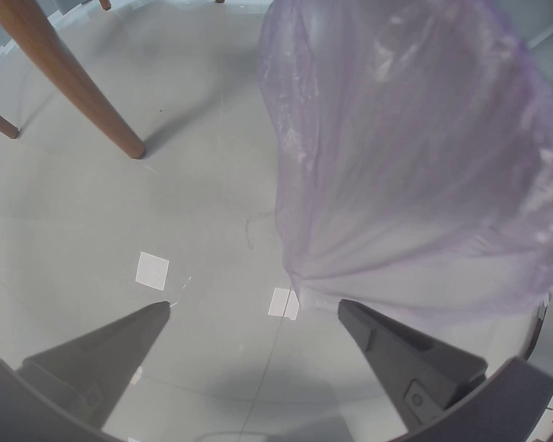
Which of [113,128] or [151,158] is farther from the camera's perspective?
[151,158]

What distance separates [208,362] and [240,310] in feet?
0.307

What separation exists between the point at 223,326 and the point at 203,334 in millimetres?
30

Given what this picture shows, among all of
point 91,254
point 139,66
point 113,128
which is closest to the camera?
point 113,128

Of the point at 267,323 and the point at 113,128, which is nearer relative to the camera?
the point at 113,128

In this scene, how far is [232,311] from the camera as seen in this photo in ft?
0.740

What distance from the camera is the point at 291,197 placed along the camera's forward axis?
0.252 m

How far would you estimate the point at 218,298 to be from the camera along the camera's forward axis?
8.79 inches

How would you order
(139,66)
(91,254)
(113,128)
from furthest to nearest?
(139,66), (91,254), (113,128)

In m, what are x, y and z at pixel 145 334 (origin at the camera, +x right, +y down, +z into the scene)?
(-0.058, 0.054, 0.067)

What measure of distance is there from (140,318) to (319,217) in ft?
0.761

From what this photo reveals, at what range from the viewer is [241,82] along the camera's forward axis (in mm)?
247

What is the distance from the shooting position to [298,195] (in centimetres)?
25.4

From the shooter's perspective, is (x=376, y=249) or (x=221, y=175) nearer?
(x=221, y=175)

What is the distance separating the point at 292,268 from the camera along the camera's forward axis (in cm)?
24.6

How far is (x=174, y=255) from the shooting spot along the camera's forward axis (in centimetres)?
21.5

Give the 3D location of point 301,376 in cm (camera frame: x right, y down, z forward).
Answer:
(4.5, 23.3, 23.8)

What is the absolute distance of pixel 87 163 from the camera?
0.190m

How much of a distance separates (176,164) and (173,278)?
0.494ft

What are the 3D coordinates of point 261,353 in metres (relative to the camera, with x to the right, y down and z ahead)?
(-0.015, 0.183, 0.229)

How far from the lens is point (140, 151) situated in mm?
199

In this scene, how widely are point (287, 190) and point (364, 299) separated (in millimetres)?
202

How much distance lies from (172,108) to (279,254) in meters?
0.260
